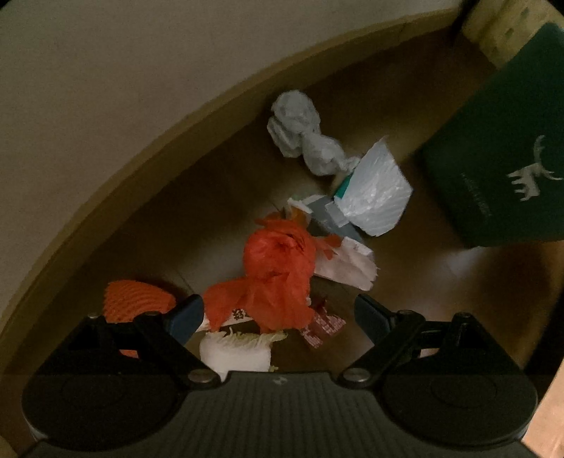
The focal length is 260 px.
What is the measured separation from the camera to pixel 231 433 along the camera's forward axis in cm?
4.0

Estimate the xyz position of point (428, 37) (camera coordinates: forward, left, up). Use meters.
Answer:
(0.379, -0.309, 0.420)

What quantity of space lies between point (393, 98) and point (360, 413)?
0.442 m

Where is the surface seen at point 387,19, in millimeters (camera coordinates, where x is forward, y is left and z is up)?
(279, -159, 329)

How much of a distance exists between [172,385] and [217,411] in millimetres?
15

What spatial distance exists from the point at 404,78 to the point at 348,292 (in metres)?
0.372

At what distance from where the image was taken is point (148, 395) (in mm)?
47

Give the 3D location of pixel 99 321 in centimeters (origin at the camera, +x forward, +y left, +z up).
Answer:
(8.1, 7.2, -3.4)

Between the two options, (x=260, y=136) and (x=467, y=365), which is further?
(x=260, y=136)

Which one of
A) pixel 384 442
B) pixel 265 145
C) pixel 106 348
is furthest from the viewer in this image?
pixel 265 145

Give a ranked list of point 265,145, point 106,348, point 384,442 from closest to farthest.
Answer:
point 384,442 → point 106,348 → point 265,145

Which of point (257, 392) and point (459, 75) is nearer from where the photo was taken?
point (257, 392)

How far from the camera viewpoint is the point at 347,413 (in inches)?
1.79

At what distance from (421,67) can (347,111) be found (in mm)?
204

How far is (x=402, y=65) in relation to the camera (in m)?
0.367

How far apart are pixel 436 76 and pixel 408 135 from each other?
17.0 centimetres

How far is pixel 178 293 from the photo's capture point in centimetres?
31.8

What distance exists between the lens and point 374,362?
0.214 ft

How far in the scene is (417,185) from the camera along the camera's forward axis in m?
0.346

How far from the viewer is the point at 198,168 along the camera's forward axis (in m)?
0.352

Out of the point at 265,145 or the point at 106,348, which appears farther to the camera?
the point at 265,145

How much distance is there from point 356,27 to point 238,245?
347mm

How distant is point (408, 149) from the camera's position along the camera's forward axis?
0.354m
